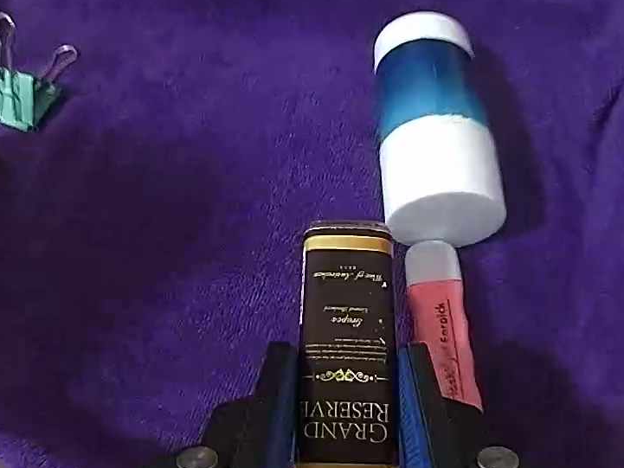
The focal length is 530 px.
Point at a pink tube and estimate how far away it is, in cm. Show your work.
Location: (441, 319)
Edges: (413, 332), (467, 323)
Size in pixels = √((467 − 413)² + (332 − 323)²) = 55 px
Real size ≈ 1.5 cm
Distance from the camera = focal length × real size / size in pixels = 530 × 1.5 / 55 = 14.5 cm
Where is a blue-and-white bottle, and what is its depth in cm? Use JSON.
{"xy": [437, 137], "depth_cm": 14.9}
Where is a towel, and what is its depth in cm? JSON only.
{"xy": [182, 241], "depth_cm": 18.1}
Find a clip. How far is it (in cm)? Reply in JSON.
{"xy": [17, 99], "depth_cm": 21.1}
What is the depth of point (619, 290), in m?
0.131
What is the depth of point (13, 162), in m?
0.209
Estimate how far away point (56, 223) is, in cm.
19.1
